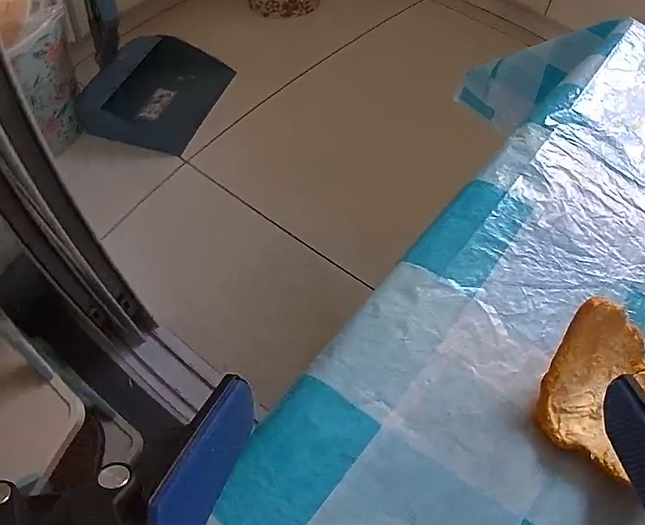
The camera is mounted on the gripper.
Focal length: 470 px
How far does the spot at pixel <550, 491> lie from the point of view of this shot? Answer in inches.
I'd say 4.9 inches.
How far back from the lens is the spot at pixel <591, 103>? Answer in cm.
Depth: 22.5 centimeters.
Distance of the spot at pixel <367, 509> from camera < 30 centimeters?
Yes
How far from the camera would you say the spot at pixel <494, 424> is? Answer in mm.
138 millimeters or so.
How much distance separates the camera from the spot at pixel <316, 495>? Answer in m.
Maybe 0.126 meters.
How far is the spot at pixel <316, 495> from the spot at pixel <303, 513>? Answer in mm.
Approximately 7 millimeters.
